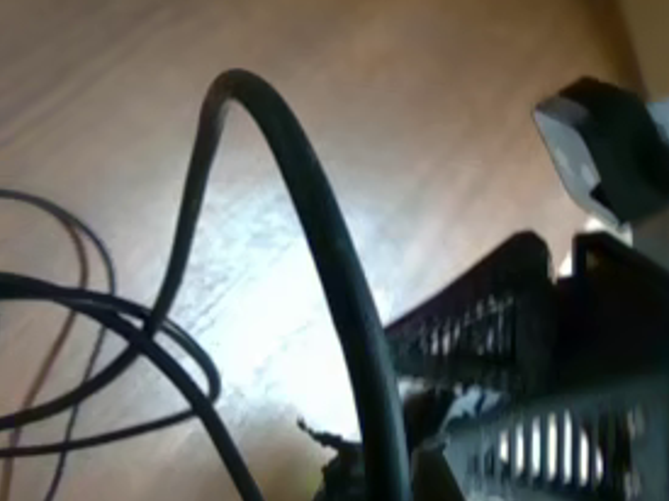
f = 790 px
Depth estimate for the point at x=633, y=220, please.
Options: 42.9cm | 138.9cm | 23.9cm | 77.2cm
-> 23.9cm
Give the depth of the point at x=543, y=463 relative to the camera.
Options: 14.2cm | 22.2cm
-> 22.2cm
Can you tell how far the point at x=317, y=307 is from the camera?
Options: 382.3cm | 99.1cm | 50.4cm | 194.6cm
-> 50.4cm
